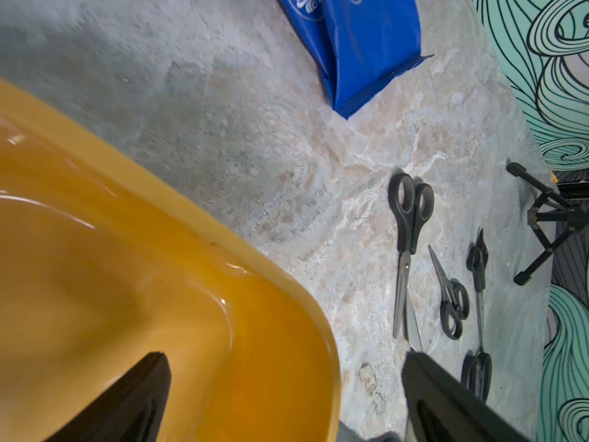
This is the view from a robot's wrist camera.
- Give me the depth of the spot at (549, 28).
a: 14.5 in b: 9.4 in
- a
- Give me the depth of the spot at (248, 57).
a: 1.3 in b: 5.5 in c: 2.7 in d: 0.7 in
- b
- Give me the depth of the spot at (563, 381).
a: 99.3 in b: 37.6 in c: 61.1 in d: 23.2 in
- d
- Give me the depth of the spot at (228, 89).
a: 15.8 in b: 5.3 in c: 3.0 in d: 9.1 in
- b
- Give me the depth of the spot at (30, 216).
a: 5.2 in b: 1.4 in c: 3.3 in d: 2.1 in
- c
- Give me the depth of the spot at (337, 321).
a: 13.7 in b: 7.3 in
- b
